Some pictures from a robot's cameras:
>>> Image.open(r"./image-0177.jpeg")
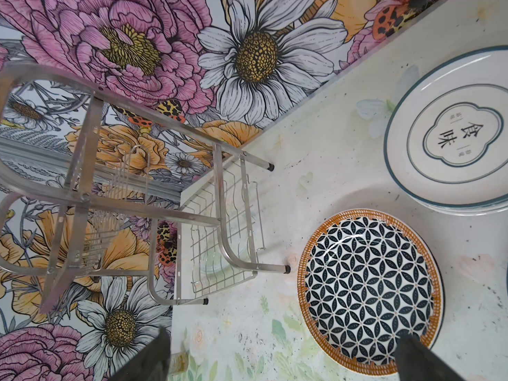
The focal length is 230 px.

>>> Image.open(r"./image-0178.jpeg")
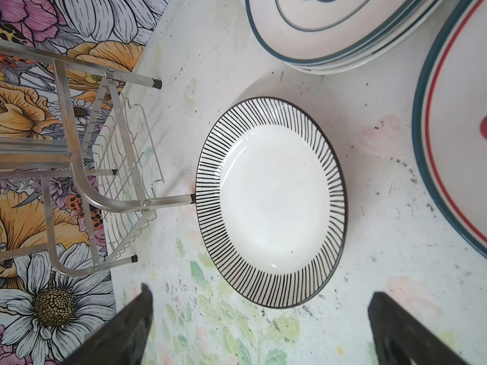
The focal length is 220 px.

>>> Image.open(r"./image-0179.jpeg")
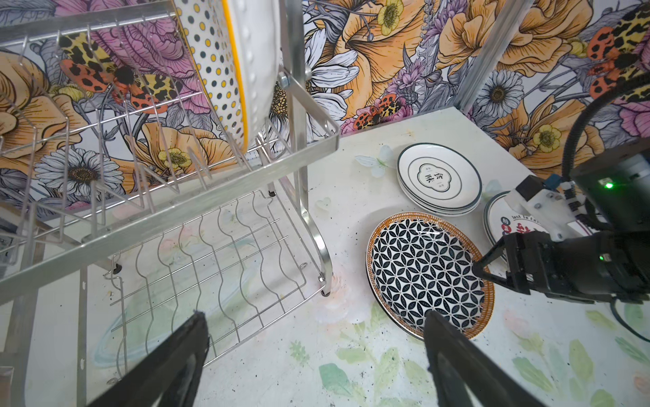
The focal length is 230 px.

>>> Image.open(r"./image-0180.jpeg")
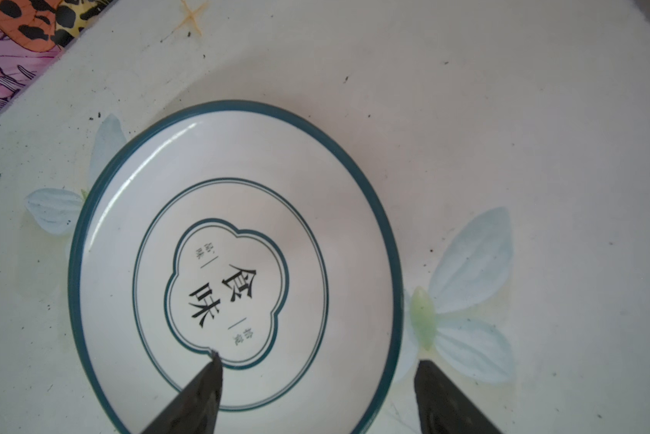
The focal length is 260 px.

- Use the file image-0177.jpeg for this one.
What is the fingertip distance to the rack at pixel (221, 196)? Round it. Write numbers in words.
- thirteen inches
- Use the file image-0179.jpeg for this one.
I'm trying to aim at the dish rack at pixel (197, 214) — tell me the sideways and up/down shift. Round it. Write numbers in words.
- left by two inches, up by one inch
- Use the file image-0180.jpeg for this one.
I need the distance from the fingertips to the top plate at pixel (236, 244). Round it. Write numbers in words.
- four inches
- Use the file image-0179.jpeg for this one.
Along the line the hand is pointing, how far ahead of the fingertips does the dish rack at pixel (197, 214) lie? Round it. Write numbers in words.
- one inch
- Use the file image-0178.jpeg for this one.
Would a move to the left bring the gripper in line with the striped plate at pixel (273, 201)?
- no
